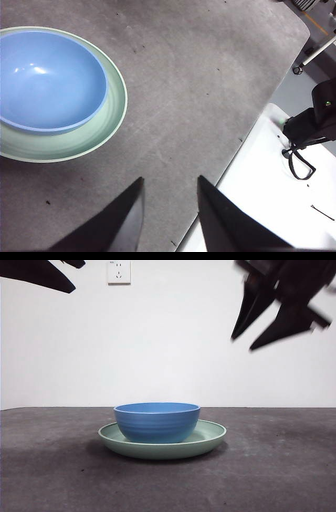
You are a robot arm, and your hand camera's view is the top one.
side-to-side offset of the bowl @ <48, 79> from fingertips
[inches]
6.2 inches left, more or less.
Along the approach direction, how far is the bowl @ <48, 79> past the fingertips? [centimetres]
20.0 centimetres in the pointing direction.
